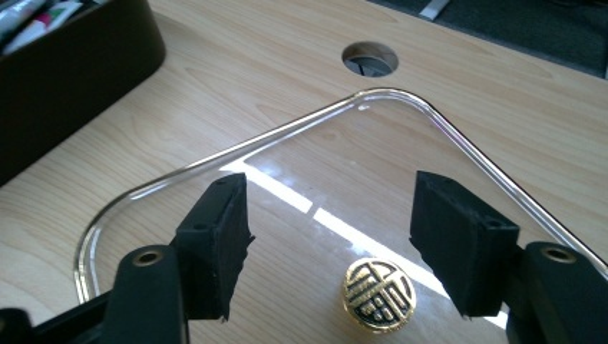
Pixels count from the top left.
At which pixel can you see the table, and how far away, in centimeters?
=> (369, 59), 28.2 centimeters
